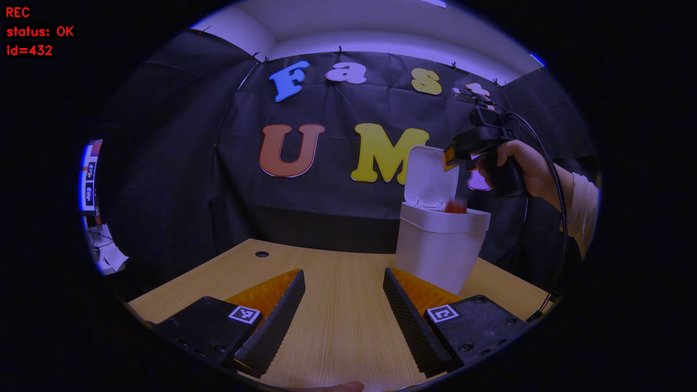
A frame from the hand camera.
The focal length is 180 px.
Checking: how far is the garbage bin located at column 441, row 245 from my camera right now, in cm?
27.1
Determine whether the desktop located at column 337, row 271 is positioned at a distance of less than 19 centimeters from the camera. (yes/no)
No
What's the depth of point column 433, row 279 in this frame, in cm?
28.0
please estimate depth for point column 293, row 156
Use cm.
66.4
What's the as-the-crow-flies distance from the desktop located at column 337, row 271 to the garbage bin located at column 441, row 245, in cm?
31.8
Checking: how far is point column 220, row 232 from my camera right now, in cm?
64.9
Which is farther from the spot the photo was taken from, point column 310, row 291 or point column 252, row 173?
point column 252, row 173
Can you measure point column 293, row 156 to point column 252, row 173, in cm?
19.8
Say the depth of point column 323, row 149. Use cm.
66.3
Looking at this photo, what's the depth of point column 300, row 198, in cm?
65.5
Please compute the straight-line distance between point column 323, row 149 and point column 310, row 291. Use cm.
56.4
